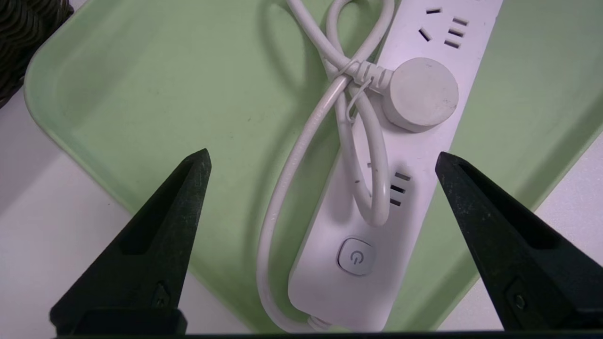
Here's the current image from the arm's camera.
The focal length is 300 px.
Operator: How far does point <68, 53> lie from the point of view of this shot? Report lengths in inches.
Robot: roughly 7.2 inches
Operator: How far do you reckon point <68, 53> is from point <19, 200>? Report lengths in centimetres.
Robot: roughly 9.3 centimetres
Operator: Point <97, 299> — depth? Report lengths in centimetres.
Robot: roughly 6.2 centimetres
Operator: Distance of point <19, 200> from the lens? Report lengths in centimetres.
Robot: roughly 18.0 centimetres
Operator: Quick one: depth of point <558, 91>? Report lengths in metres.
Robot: roughly 0.177 metres
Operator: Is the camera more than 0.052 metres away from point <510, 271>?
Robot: yes
